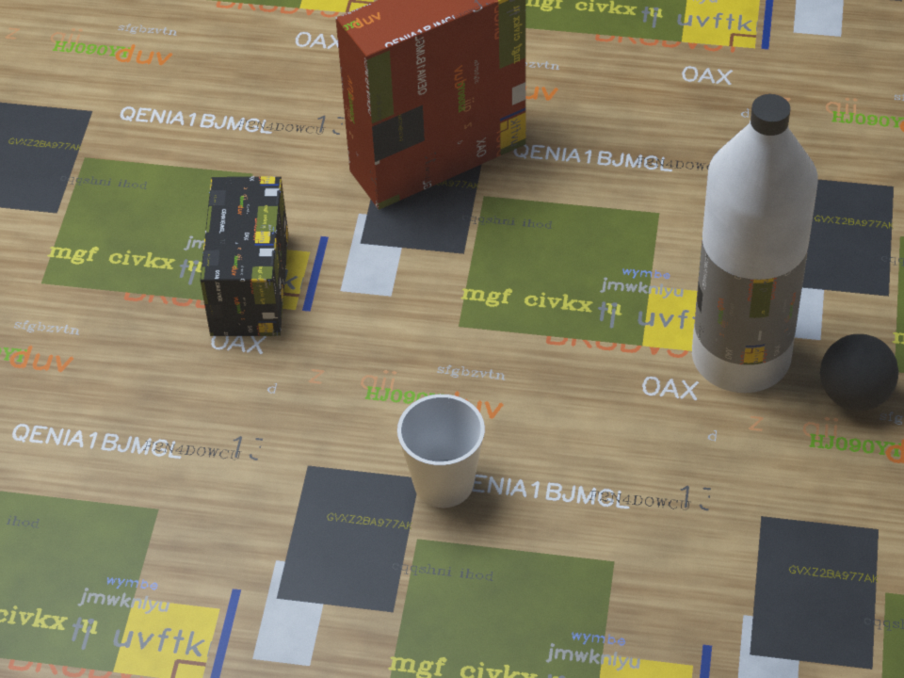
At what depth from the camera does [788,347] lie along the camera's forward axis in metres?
1.944

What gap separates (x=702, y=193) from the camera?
6.924 ft

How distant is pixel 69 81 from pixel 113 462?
47.1cm

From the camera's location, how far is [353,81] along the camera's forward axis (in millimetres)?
2012

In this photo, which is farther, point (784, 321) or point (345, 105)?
point (345, 105)

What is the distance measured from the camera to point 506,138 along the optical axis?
213.2 cm

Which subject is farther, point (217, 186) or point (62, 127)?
point (62, 127)

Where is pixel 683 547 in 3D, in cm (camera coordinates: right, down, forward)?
(19.2, 17.3, 186.7)

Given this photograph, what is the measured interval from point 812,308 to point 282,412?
48.4 centimetres

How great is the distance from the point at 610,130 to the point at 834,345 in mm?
361

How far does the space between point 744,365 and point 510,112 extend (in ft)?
1.157

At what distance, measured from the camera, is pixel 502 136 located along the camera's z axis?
2.126 meters

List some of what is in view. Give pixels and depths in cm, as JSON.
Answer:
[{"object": "ball", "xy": [859, 372], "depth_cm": 190.0}, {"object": "bottle", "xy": [753, 252], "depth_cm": 181.7}]

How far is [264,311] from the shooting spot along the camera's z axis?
199.0 centimetres

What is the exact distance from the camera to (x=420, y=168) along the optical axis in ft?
6.878

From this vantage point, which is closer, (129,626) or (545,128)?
(129,626)

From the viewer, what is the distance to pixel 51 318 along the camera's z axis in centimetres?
203.8

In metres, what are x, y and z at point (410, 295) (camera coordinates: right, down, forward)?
(-0.038, -0.040, 2.043)
